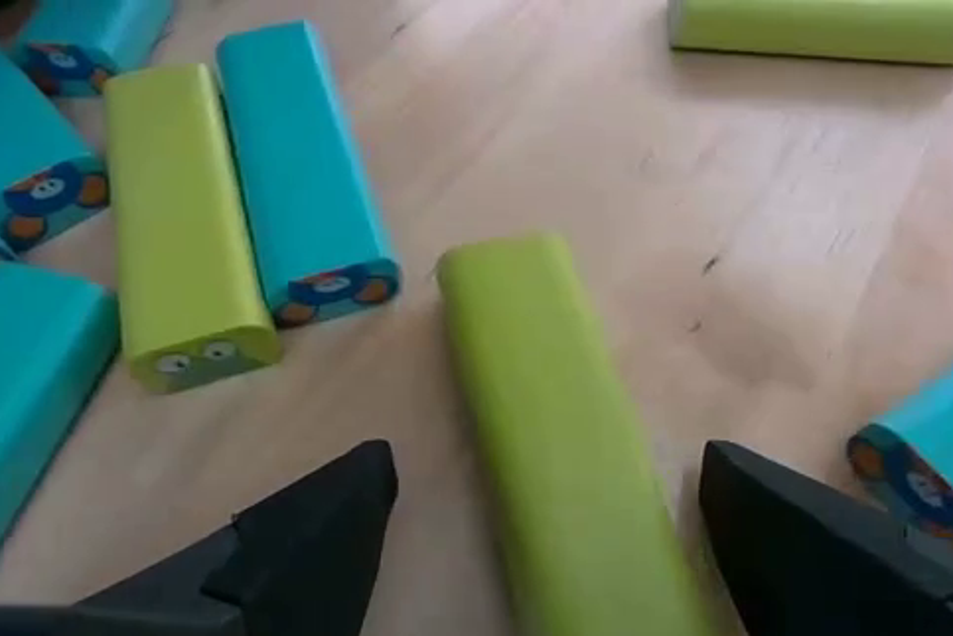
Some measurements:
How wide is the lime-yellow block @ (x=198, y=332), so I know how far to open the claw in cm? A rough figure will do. 2 centimeters
